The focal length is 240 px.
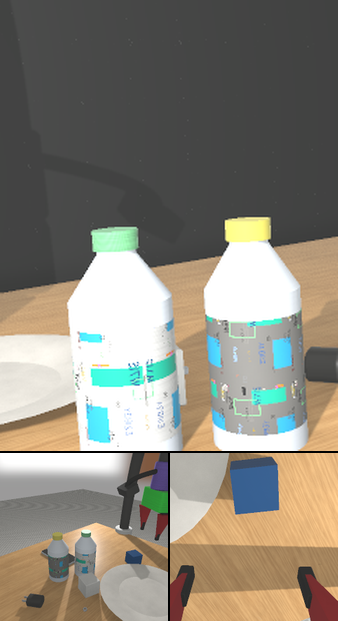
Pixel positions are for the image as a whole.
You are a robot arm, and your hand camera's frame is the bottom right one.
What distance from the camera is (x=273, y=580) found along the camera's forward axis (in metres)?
0.329

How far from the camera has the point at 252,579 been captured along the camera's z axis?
12.85 inches

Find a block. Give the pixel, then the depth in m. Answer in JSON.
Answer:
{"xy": [254, 485], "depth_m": 0.225}

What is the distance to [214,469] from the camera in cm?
24.3

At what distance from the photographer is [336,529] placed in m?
0.299

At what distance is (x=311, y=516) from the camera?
289 mm
